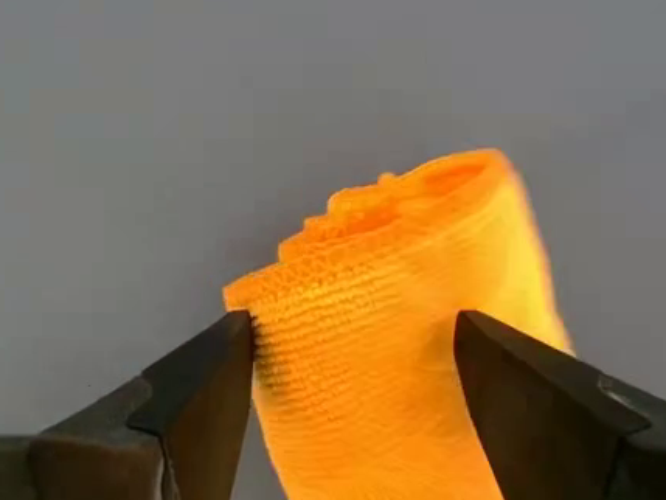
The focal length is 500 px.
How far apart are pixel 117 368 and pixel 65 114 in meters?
0.066

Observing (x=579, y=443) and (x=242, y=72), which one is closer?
(x=579, y=443)

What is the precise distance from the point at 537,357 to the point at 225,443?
2.09 inches

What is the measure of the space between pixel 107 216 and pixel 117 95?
3.0 centimetres

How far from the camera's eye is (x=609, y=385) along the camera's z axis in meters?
0.073

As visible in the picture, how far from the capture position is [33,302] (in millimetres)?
127

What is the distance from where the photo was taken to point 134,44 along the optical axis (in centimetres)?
12.0

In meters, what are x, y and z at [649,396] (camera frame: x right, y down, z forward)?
(0.043, 0.020, 0.070)

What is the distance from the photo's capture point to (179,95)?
0.122 m

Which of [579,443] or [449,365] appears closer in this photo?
[579,443]

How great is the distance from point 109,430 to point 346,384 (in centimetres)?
5.4

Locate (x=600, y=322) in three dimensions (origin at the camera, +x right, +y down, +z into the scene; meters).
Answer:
(0.068, 0.018, 0.131)

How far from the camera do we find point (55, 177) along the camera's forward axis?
123mm

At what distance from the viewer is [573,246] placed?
5.09 inches

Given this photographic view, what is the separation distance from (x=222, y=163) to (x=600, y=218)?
9.6cm

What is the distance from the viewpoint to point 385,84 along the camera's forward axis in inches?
4.90

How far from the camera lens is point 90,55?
12.0cm

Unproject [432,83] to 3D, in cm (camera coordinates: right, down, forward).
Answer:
(2.4, -4.1, 12.5)

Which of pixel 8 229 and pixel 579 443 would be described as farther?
pixel 8 229

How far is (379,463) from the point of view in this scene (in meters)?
0.108

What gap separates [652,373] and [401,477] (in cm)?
7.4
